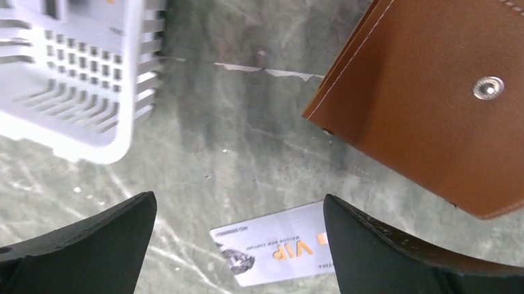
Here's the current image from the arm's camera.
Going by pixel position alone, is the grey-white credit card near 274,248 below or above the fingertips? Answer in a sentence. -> In the image, the grey-white credit card near 274,248 is below the fingertips.
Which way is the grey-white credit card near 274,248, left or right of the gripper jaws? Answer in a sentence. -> With respect to the fingers, the grey-white credit card near 274,248 is located on the right.
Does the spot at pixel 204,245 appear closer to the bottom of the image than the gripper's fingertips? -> Yes.
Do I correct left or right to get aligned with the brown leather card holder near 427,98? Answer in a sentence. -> To bring the tool in line with the brown leather card holder, nudge it right.
